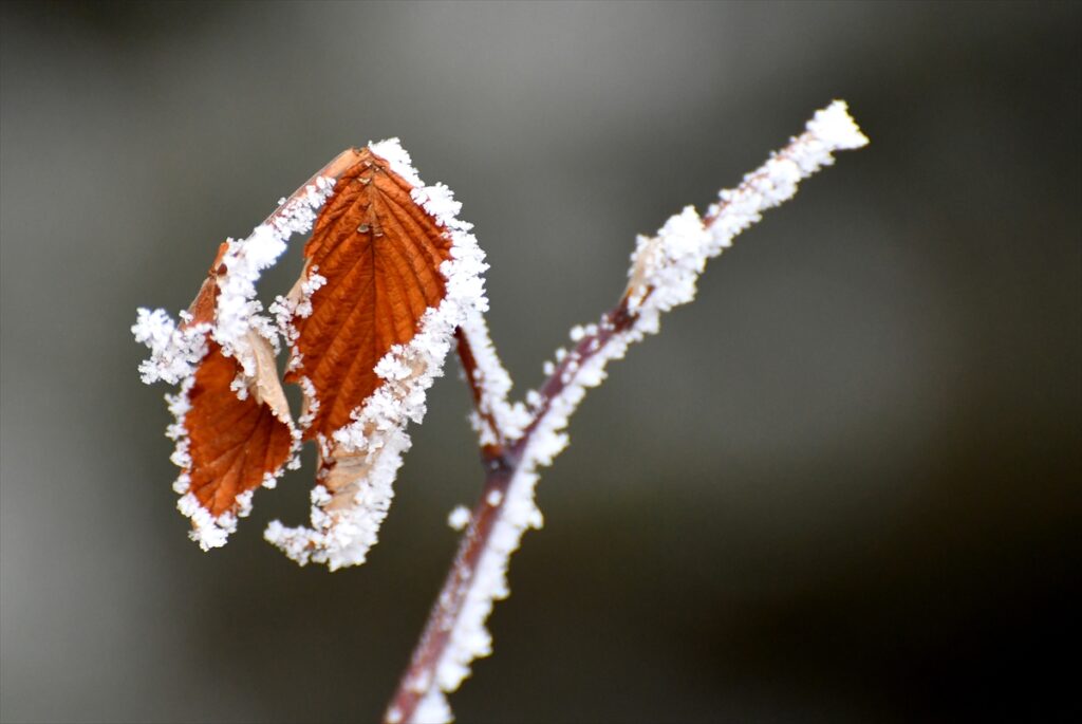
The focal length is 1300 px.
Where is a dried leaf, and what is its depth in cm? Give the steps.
Pixel: (364, 289)
Edge pixels: (322, 437), (394, 172)
Apparent span = sqrt((394 - 322)^2 + (437 - 172)^2) = 275 px
Physical span ≈ 3.2 cm
Depth = focal length * physical span / apparent span = 1300 * 3.2 / 275 = 15.1 cm
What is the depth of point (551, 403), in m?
0.166
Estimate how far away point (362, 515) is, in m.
0.154
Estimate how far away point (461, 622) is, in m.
0.154
